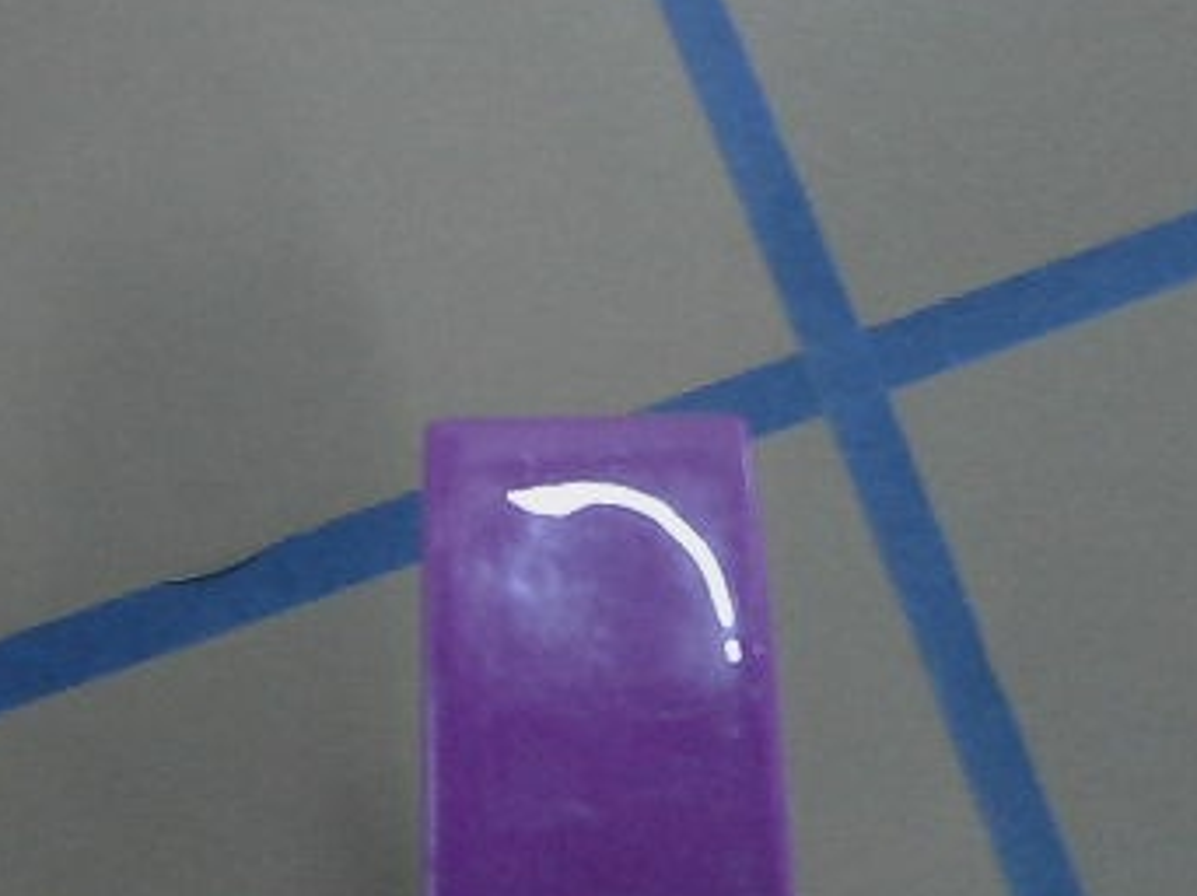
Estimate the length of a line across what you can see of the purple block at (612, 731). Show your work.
Physical size: about 3.2 cm
Edges: (428, 731), (778, 731)
Size in the image = 778 - 428 = 350 px
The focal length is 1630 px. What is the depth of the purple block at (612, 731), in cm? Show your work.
Distance = focal length * physical size / size in the image = 1630 * 3.2 / 350 = 14.9 cm
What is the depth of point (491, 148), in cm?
25.2
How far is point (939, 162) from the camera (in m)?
0.252
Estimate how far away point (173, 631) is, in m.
0.235
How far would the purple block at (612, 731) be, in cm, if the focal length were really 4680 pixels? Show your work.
Distance = focal length * physical size / size in the image = 4680 * 3.2 / 350 = 42.8 cm
